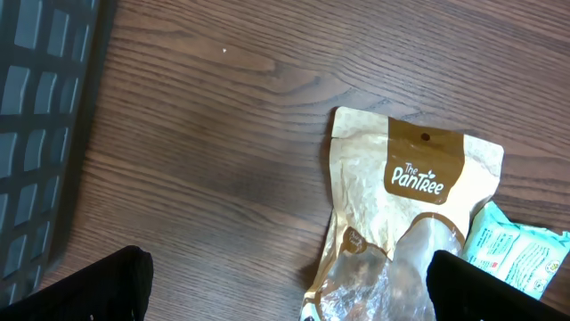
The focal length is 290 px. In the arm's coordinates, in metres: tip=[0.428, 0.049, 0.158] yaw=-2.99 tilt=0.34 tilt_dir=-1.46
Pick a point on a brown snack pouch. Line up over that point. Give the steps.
Brown snack pouch: pixel (416, 173)
Spot straight below the gripper: (283, 177)
Error right in the picture ≈ 0.105 m
Error up in the picture ≈ 0.009 m
Picture right, in the arm's axes = (cos(yaw), sin(yaw)) = (cos(-2.99), sin(-2.99)) = (-0.989, -0.151)
Picture up, in the arm's axes = (-sin(yaw), cos(yaw)) = (0.151, -0.989)
Move = error right · picture right + error up · picture up = 0.105 · (-0.989, -0.151) + 0.009 · (0.151, -0.989) = (-0.102, -0.025) m
New position = tip + move = (0.428, 0.049) + (-0.102, -0.025) = (0.326, 0.024) m
Distance to move = √((-0.102)² + (-0.025)²) = 0.105 m
Lined up before moving (within 0.02 m)? 0.105 ≥ 0.02, so no
